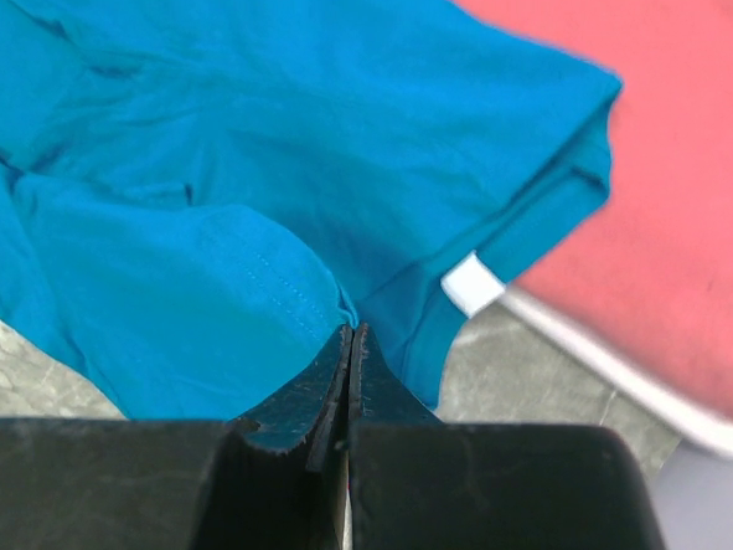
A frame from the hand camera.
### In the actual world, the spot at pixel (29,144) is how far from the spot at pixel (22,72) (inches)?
1.4 inches

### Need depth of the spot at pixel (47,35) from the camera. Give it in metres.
0.239 metres

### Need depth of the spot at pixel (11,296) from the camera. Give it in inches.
9.6 inches

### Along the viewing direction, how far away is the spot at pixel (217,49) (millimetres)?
241 millimetres

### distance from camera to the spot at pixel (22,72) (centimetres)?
24.0 centimetres

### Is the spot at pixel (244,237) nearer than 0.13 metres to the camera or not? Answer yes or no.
No

